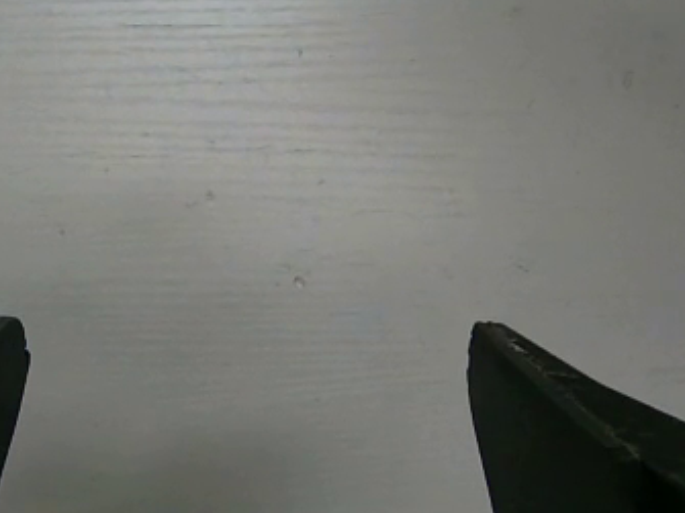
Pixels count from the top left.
**Question:** Give me the direct distance from the surface at 248,135 to the surface at 289,101. (Unit: m)
**Answer:** 0.018

**Question:** Let me know the depth of the surface at 248,135. (Unit: m)
**Answer:** 0.270

**Question:** Depth reading at the surface at 459,274, in m?
**Answer:** 0.291

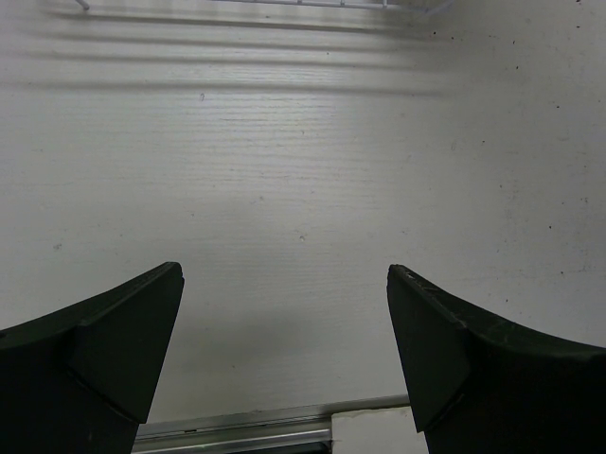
**Question:** Give me the direct distance from the surface at 558,376 to the surface at 543,75. (Unit: m)
**Answer:** 0.340

**Question:** Let me know the depth of the surface at 50,43. (Unit: m)
**Answer:** 0.242

**Question:** Depth reading at the surface at 590,50, in m?
**Answer:** 0.310

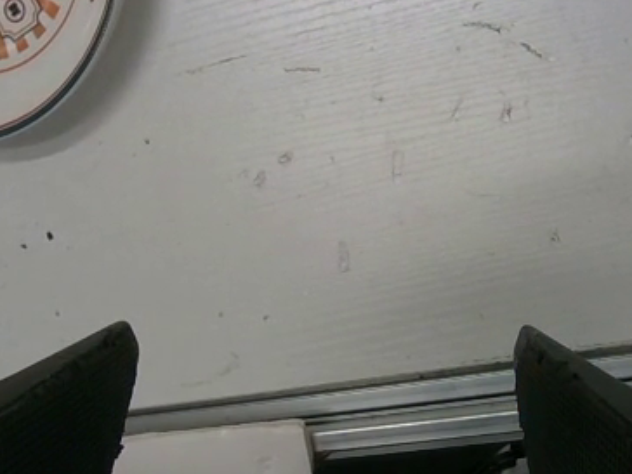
**Question:** Give me the direct distance from the surface at 400,188 to the surface at 573,87. (Unit: m)
**Answer:** 0.081

**Question:** Let me know the depth of the surface at 162,122. (Unit: m)
**Answer:** 0.323

**Question:** Depth reading at the surface at 101,299, in m?
**Answer:** 0.344

